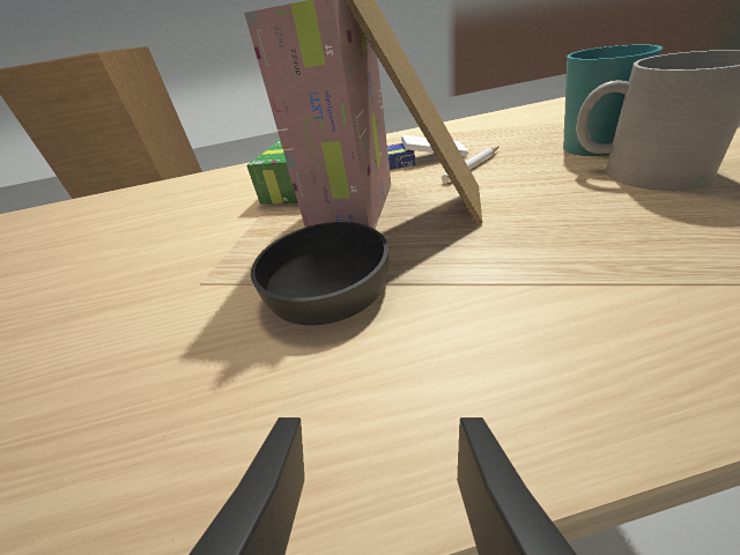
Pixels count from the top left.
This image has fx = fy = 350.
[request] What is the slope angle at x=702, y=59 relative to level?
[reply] 90°
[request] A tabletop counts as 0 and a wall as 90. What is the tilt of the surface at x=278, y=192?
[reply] 90°
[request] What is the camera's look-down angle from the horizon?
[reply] 36°
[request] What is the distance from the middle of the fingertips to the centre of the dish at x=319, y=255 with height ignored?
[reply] 18.9 cm
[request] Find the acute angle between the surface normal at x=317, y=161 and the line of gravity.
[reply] 90°
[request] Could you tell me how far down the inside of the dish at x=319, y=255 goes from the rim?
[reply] 2.0 cm
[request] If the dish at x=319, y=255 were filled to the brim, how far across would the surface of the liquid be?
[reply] 10.0 cm
